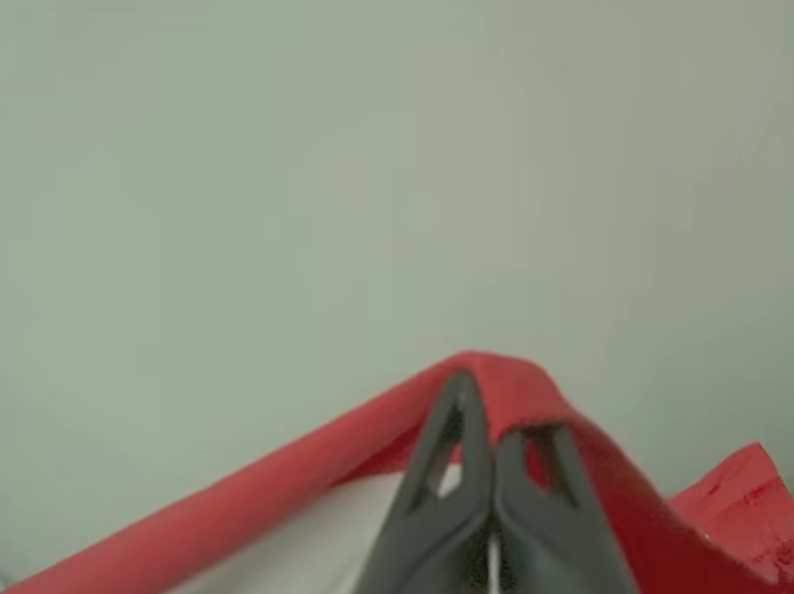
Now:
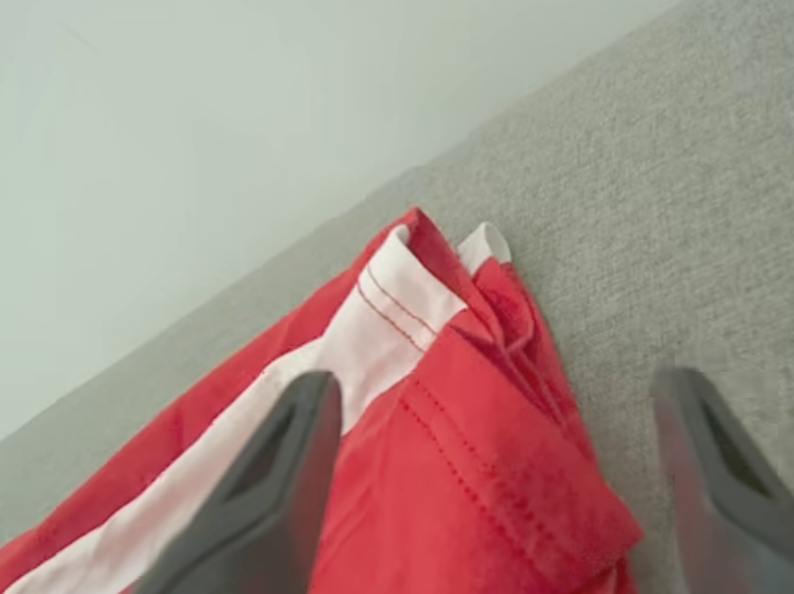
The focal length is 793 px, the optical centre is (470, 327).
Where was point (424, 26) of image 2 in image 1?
[690, 357]
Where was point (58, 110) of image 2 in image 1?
[376, 321]
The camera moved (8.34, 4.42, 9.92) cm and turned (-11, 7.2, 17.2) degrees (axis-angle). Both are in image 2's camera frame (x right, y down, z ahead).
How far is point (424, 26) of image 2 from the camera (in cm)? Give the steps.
Match in image 1: (690, 357)
Lens distortion: small
With the camera's turn undone = (690, 357) rotated by (11, -7.2, -17.2) degrees = (566, 156)
Disparity in x = 566 - 424 = 142 px
Pixels from centre = 566 - 470 = 96 px
Depth = (focal length * move right - pixels from centre * move ahead) / disparity = (793 * 8.34 - 96 * 9.92) / 142 = (6613.62 - 952.32) / 142 = 5661.3 / 142 = 39.9 cm
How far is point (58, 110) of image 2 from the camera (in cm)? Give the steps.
Match in image 1: (376, 321)
Lens distortion: small
With the camera's turn undone = (376, 321) rotated by (11, -7.2, -17.2) degrees = (251, 212)
Disparity in x = 251 - 58 = 193 px
Pixels from centre = 251 - 470 = -219 px
Depth = (focal length * move right - pixels from centre * move ahead) / disparity = (793 * 8.34 - (-219) * 9.92) / 193 = (6613.62 - (-2172.48)) / 193 = 8786.1 / 193 = 45.5 cm
